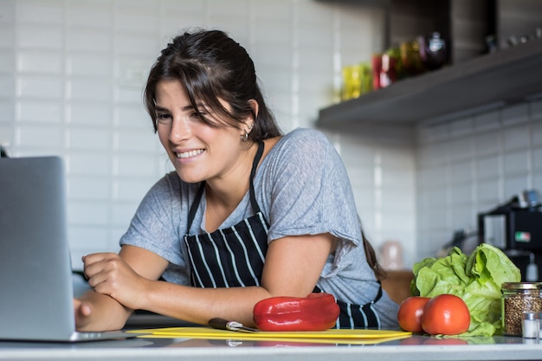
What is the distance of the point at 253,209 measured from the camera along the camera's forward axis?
65.3 inches

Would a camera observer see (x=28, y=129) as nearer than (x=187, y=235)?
No

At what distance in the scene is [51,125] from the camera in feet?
11.3

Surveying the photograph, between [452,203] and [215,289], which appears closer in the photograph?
[215,289]

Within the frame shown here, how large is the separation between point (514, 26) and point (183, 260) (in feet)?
5.51

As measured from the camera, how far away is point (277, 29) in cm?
374

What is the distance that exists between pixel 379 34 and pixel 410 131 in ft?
1.63

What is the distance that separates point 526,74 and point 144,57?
5.54 feet

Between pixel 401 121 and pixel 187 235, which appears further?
pixel 401 121

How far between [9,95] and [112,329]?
2.25 meters

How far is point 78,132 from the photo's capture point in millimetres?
3467

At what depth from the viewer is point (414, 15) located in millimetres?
3732

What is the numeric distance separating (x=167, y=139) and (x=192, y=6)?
6.98ft

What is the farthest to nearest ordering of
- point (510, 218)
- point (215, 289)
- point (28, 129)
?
point (28, 129) > point (510, 218) > point (215, 289)

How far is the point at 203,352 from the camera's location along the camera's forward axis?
3.05 feet

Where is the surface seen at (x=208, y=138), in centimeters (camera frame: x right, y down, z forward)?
(-12, -8, 158)

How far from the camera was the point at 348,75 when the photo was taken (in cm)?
369

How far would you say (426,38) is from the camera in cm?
316

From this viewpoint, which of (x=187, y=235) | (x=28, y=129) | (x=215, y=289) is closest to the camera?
(x=215, y=289)

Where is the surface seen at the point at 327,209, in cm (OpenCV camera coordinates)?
(11, 6, 155)

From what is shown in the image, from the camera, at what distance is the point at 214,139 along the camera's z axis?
160 cm

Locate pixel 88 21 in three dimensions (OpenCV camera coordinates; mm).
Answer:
(-792, -692, 3492)

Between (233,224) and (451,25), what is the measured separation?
5.87 ft
